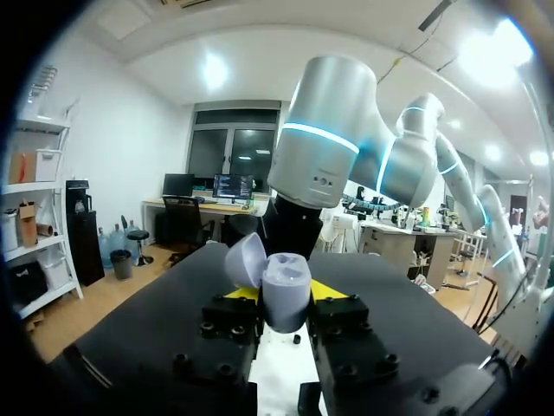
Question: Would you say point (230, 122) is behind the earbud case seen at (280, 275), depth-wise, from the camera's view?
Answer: Yes

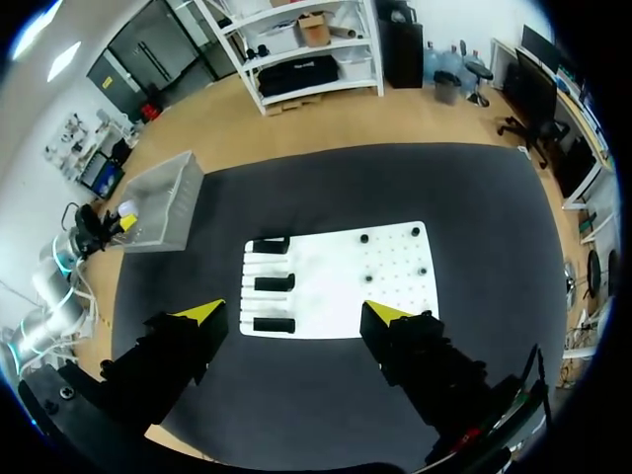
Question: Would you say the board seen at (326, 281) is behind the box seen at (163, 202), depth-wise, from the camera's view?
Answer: No

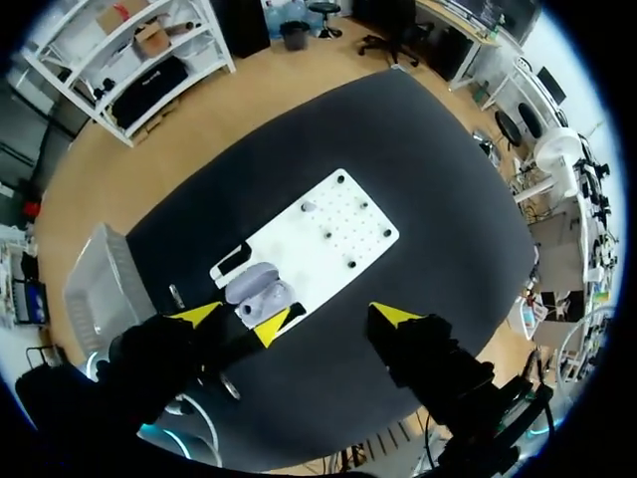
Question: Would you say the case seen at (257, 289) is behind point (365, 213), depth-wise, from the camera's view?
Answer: No

